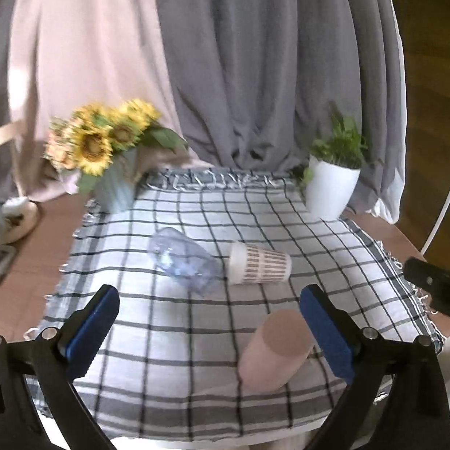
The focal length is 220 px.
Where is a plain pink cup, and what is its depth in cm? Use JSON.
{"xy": [281, 343], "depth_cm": 17.7}
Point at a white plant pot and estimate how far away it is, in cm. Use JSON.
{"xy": [330, 187], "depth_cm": 48.7}
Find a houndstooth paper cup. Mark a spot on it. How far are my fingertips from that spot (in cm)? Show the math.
Where the fingertips would meet: pixel (209, 281), depth ≈ 13.1 cm
Houndstooth paper cup: pixel (251, 265), depth ≈ 33.4 cm
Forward = object depth - fingertip depth = 33.4 - 13.1 = 20.3 cm
Right of the fingertips ≈ 6.4 cm
Down from the fingertips ≈ 2.8 cm
Total distance = √(forward² + right² + down²) = √(20.3² + 6.4² + 2.8²) = 21.5 cm
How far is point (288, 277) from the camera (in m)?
0.382
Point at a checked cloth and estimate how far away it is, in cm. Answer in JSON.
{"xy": [162, 378], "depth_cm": 23.1}
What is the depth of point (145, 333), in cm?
28.5
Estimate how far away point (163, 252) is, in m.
0.345
